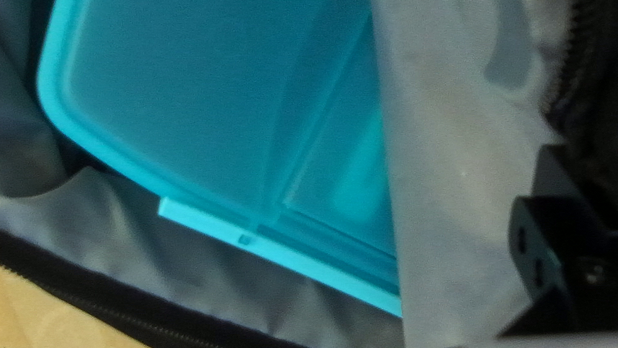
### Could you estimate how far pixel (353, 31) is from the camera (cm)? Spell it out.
Twenty-two centimetres.

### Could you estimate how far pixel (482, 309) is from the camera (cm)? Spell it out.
Eighteen centimetres.

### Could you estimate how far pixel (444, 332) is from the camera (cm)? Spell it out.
Nineteen centimetres.

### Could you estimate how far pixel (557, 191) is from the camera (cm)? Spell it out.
Fourteen centimetres.

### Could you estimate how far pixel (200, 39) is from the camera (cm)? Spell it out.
Twenty-one centimetres.

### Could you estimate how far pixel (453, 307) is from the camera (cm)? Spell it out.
Nineteen centimetres.

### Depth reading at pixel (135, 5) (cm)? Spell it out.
Twenty centimetres.

